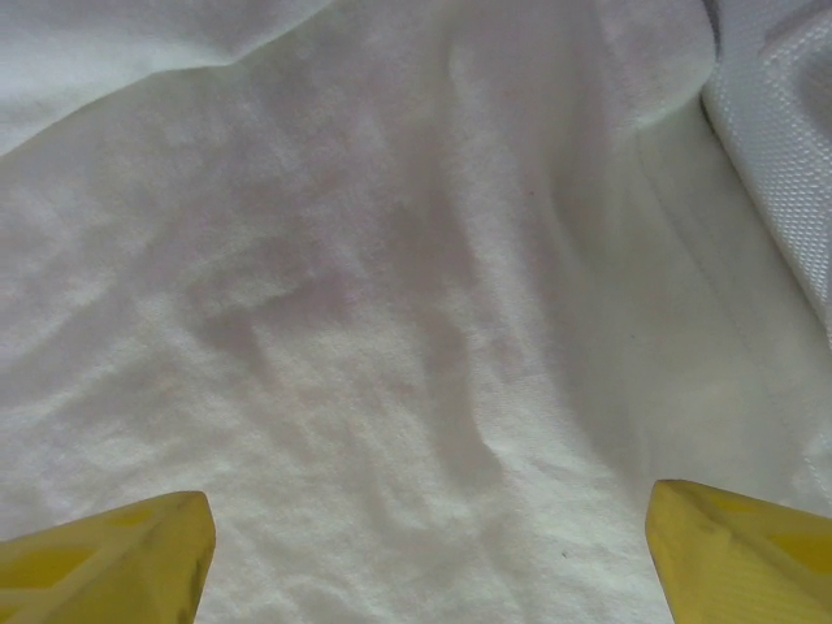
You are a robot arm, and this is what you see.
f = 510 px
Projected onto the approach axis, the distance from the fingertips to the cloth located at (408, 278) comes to 0.054 metres.
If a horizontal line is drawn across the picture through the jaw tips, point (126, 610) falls below it.
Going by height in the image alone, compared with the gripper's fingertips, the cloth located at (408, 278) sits higher.
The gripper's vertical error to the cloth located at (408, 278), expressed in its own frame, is 0.025 metres up.
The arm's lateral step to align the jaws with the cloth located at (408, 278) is 0.005 metres left.
